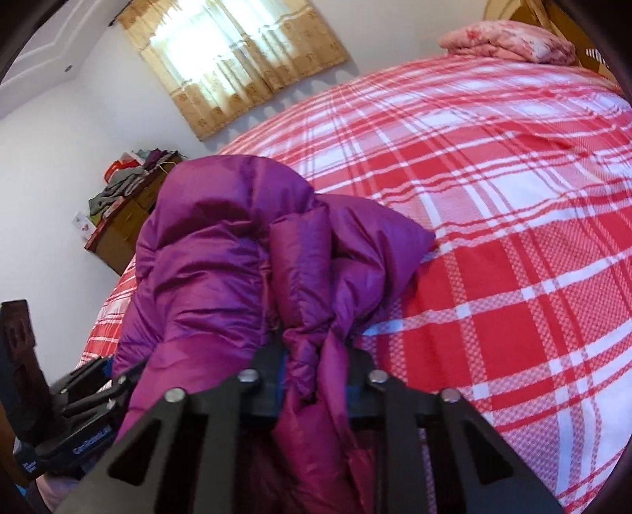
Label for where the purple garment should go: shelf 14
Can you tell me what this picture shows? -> A black gripper holds a puffy purple garment beside a bed with a red and white plaid cover, with a curtained window and a cluttered cabinet in the background.
depth of point column 420, row 296 -> 11.8 centimetres
Which is the far one, the cluttered brown cabinet seen at column 123, row 221 or point column 429, row 352? -> the cluttered brown cabinet seen at column 123, row 221
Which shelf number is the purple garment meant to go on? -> It should go on shelf 14.
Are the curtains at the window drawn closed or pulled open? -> Drawn closed
